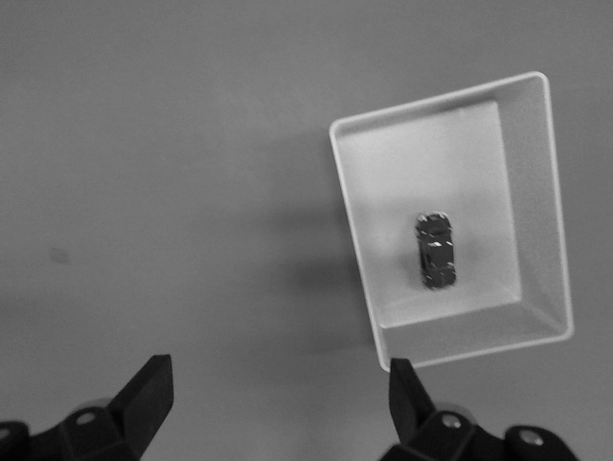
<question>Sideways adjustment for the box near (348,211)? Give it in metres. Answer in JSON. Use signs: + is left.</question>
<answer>{"left_m": -0.063}</answer>
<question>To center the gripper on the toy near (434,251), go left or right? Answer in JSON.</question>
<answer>{"answer": "right"}</answer>
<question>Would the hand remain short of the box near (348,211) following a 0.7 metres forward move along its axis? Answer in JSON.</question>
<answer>{"answer": false}</answer>
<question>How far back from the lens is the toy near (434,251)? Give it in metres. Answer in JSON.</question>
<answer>{"answer_m": 0.505}</answer>
